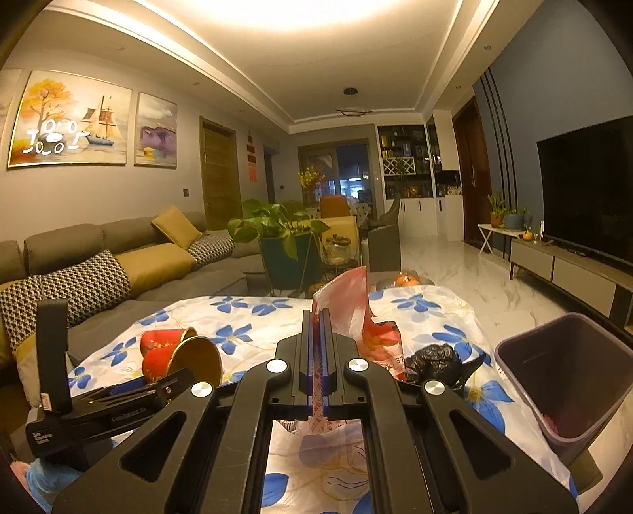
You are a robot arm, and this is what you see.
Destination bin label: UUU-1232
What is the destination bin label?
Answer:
UUU-1232
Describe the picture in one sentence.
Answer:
A black gripper reaches over a table with a floral cloth, holding a plastic bag and other items, in a living room with a grey sofa and a TV.
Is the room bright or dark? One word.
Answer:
Bright
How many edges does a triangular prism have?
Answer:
A triangular prism has nine edges.
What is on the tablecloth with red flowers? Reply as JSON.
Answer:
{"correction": "The flowers on the tablecloth are blue, not red."}
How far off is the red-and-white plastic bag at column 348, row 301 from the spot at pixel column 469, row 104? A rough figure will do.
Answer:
Around 4.1 meters
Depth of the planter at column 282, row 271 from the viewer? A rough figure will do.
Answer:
Around 0.7 meters
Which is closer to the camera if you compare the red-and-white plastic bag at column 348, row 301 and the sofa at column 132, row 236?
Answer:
The red-and-white plastic bag
